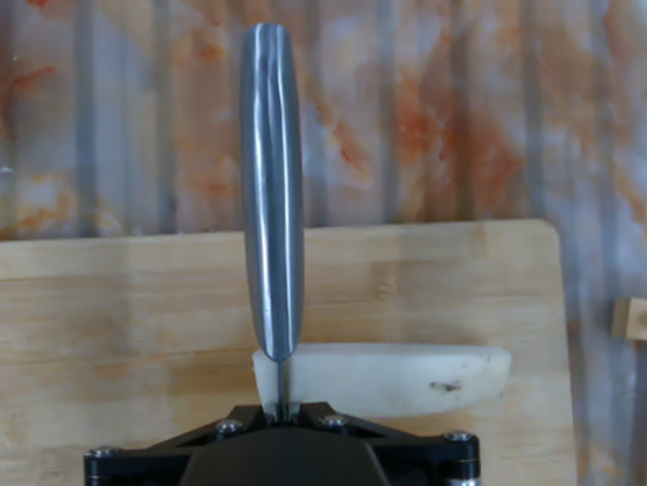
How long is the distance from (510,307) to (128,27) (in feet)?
0.81

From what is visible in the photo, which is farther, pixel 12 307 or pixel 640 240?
pixel 640 240

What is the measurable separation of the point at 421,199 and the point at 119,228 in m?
0.16

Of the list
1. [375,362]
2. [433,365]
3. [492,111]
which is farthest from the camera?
[492,111]

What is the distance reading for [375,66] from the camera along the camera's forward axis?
0.34 m

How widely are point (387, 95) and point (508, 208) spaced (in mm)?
91

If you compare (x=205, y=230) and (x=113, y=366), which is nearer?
(x=113, y=366)

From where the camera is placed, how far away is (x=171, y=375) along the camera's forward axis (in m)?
0.29

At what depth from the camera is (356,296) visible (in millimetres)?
309

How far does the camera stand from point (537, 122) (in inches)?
13.61

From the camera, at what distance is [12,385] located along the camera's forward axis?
28.3 centimetres

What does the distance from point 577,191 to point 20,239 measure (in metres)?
0.30

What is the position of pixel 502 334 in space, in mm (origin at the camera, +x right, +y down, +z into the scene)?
(91, 47, 318)

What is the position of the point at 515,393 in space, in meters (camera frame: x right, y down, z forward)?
(0.098, 0.077, 0.317)

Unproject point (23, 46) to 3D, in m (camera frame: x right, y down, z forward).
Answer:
(-0.156, -0.102, 0.311)

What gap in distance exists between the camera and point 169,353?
294mm

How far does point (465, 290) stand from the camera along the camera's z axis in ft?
1.04

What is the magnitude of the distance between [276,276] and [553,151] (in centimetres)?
23.4

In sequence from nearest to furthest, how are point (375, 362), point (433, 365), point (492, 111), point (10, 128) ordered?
1. point (375, 362)
2. point (433, 365)
3. point (10, 128)
4. point (492, 111)

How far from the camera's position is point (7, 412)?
0.923 feet

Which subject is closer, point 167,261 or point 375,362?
point 375,362

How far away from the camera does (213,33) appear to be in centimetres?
32.5

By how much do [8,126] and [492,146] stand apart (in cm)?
25.7
